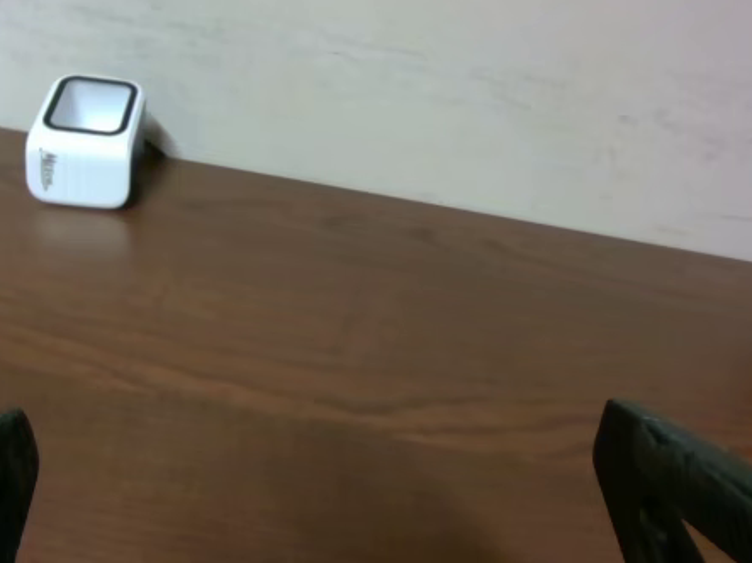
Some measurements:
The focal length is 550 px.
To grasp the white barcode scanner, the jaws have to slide left.
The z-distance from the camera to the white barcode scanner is 45.8 centimeters.
